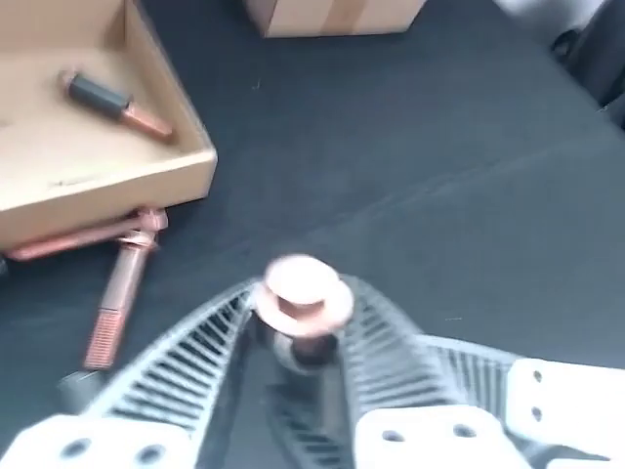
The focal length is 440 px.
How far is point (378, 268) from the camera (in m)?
0.269
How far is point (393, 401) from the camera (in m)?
0.084
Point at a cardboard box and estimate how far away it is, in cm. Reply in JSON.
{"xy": [278, 19], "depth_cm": 35.0}
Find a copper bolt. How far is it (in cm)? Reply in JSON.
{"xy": [122, 287], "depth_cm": 22.4}
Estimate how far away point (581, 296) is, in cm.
30.1
